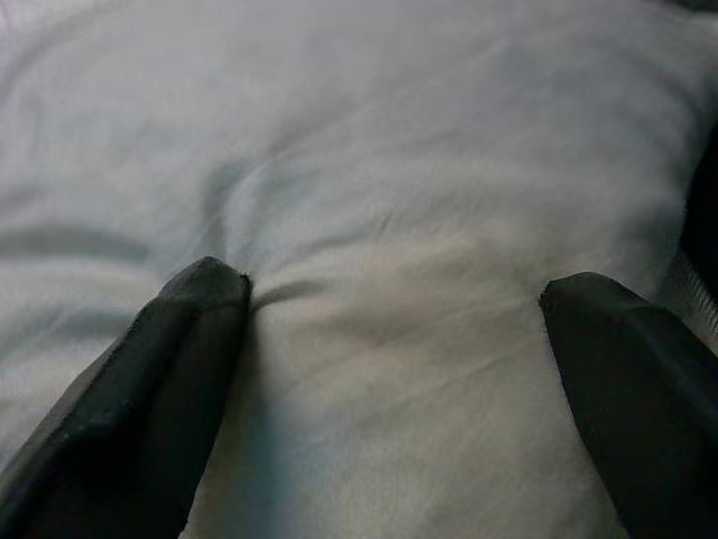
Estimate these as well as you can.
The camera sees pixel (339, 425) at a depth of 8.2 cm.
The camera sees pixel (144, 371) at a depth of 6.2 cm.
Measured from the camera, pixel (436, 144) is 11.8 cm away.
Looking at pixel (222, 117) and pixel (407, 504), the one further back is pixel (222, 117).
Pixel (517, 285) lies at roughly 9.9 cm from the camera.
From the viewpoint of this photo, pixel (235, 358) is 9.4 cm away.
